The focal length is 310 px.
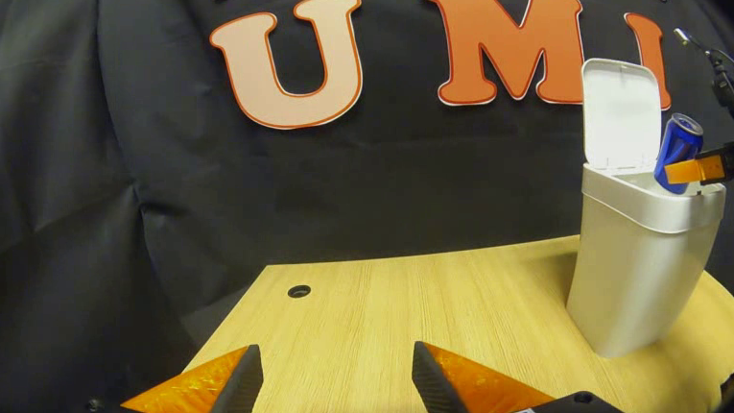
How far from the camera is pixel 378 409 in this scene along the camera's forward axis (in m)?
0.291

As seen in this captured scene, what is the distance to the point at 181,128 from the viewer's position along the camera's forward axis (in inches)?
22.63

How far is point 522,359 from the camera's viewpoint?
0.333 m

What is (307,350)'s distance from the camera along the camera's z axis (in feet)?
1.369

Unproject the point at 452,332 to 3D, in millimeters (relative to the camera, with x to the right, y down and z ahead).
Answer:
(137, 218, 425)

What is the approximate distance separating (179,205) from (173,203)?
0.059 feet

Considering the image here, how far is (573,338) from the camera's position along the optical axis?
1.125 ft

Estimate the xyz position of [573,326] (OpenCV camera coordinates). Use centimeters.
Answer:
(33.5, 20.6, 37.1)

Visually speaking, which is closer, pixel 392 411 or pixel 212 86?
pixel 392 411

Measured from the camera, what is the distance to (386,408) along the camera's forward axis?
0.292m

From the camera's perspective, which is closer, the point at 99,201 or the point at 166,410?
the point at 166,410

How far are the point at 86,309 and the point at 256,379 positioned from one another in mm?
610

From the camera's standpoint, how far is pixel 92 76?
1.400 ft

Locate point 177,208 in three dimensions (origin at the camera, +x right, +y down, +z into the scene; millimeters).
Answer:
(-442, 3, 624)

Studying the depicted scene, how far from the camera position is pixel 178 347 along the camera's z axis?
0.623 meters

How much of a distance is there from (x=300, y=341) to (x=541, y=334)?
379 millimetres

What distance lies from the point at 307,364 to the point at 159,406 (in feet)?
1.204

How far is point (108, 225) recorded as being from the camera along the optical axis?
496 millimetres

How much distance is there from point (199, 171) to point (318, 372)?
1.764 ft

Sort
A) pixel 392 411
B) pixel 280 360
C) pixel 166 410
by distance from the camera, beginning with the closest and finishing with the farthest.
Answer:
pixel 166 410, pixel 392 411, pixel 280 360

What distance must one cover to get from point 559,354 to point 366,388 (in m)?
0.275

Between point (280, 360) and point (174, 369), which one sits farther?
point (174, 369)

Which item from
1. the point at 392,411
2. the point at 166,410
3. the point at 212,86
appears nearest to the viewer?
the point at 166,410
